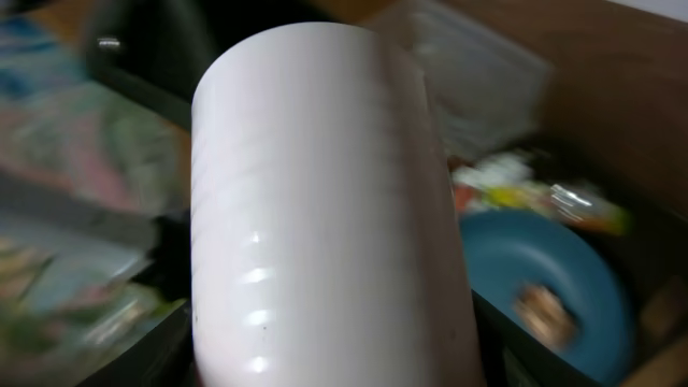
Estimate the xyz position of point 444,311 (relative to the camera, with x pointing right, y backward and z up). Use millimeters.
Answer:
(21, -70, -24)

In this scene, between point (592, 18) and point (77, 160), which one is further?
point (77, 160)

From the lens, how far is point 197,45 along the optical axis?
0.386 ft

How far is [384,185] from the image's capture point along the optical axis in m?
0.071

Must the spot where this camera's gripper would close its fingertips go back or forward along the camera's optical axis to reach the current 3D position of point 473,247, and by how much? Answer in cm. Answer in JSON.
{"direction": "forward", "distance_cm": 31.8}

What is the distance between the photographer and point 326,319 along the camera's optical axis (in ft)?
0.202

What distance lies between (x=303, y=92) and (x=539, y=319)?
72 millimetres

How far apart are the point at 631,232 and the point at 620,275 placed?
0.051 metres

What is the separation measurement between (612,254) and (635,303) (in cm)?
5.1

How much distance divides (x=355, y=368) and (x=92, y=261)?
0.399 metres

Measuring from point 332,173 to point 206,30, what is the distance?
0.263ft

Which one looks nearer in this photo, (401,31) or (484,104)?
(484,104)

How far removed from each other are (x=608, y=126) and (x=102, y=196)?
1.065 m

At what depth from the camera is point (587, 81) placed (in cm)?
48.6

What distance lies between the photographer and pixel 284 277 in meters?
0.064

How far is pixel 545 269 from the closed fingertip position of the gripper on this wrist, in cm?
35.7

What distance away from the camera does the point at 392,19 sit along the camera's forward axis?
0.620 m

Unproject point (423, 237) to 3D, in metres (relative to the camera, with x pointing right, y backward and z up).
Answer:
(0.017, -0.072, -0.009)

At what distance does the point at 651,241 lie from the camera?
0.353 metres

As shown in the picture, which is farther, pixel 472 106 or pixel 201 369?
pixel 472 106

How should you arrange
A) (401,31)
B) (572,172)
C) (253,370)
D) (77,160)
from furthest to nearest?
(77,160) > (401,31) > (572,172) > (253,370)

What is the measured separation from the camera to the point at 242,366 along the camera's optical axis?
62 mm

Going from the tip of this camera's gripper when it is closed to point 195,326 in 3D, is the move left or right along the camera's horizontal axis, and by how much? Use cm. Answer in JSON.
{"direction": "left", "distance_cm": 3.4}

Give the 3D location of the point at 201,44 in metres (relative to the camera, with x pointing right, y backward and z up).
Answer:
(-0.047, -0.116, 0.049)

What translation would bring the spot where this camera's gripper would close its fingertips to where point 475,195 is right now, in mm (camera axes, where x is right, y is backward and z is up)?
(169, -339, 31)

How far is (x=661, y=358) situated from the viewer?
304 mm

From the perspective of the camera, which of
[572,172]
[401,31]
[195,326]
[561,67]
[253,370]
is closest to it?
[253,370]
